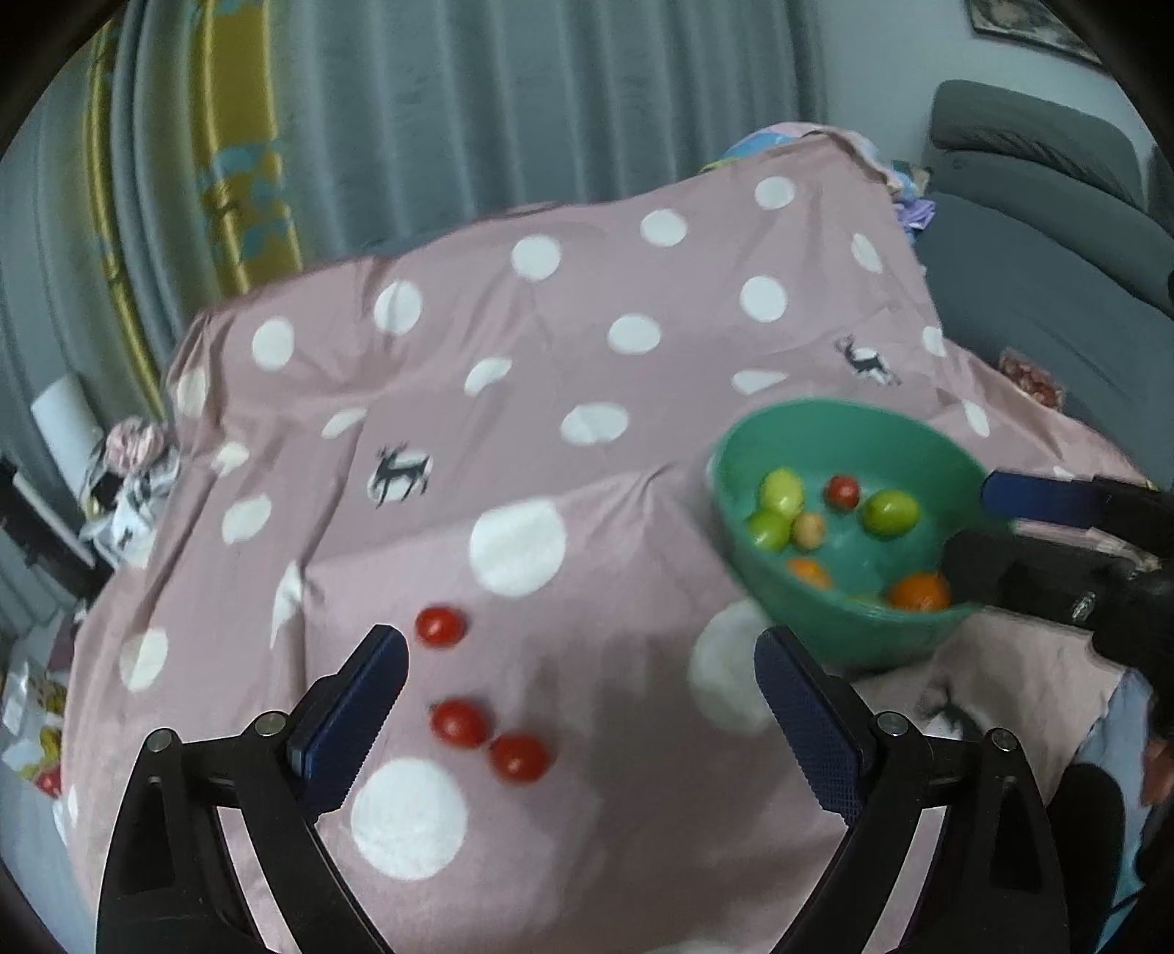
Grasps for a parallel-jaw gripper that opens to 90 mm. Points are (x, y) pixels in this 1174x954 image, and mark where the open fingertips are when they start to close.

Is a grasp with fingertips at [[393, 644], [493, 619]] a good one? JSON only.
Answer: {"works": true}

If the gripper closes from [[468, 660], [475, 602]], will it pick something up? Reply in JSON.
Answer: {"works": false, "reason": "slips"}

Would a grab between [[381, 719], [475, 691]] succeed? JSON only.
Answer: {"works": false, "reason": "slips"}

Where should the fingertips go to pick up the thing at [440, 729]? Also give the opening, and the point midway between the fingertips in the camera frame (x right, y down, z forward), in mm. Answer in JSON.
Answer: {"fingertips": [[430, 755], [495, 701]], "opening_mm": 49, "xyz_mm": [-65, 123, 217]}

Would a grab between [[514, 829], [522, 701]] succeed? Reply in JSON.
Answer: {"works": true}

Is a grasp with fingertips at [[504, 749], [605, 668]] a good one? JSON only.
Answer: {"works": false, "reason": "finger_hits_object"}

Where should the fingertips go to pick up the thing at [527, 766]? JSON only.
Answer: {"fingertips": [[483, 789], [561, 735]]}

